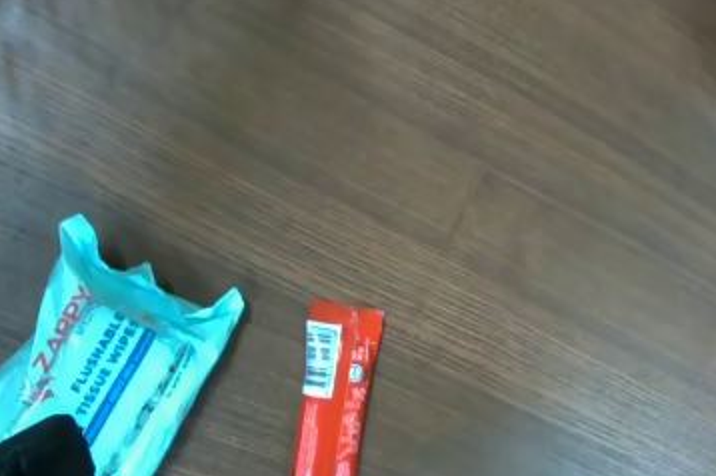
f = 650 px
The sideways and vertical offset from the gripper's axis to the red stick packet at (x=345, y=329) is 1.3 inches left and 4.0 inches down.
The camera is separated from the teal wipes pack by 9.5 inches.
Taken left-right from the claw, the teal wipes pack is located 4.4 inches left.
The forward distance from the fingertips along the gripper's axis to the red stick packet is 6.8 inches.
